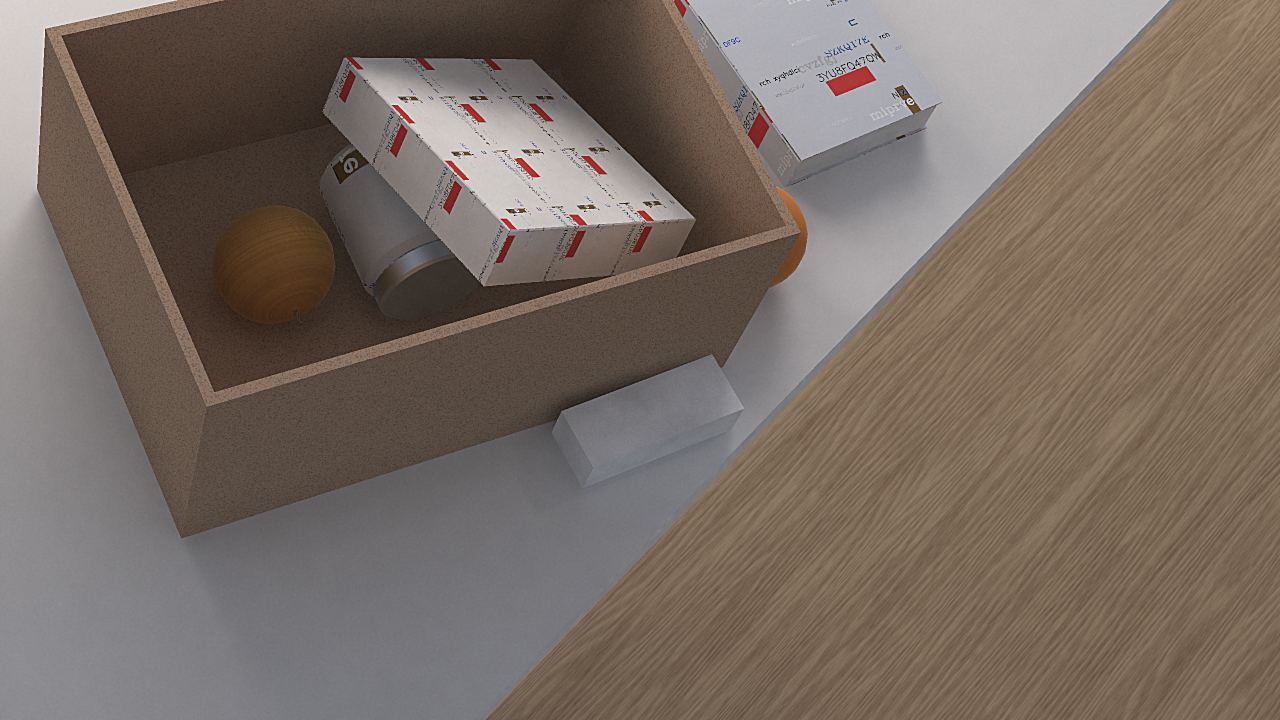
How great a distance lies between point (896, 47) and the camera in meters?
1.673

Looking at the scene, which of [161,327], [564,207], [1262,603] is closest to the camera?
[161,327]

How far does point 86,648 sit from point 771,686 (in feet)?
3.259

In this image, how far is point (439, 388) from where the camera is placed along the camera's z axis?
4.467ft

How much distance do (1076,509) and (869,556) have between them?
0.245m

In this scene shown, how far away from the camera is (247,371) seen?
144.8 centimetres

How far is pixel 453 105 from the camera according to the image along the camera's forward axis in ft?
4.698

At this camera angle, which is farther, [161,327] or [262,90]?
[262,90]

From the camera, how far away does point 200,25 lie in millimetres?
1388

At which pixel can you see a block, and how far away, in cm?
[647, 420], 147.3 cm

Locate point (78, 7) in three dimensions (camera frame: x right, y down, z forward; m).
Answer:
(-0.378, -0.237, 1.553)

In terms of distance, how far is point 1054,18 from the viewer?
5.815ft

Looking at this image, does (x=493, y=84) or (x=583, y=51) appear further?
(x=583, y=51)

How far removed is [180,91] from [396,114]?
5.85 inches

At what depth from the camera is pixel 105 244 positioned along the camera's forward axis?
1.350 m

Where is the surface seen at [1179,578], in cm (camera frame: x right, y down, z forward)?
(55.8, 22.6, 239.0)

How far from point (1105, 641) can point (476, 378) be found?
1146 millimetres

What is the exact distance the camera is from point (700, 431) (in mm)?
1491
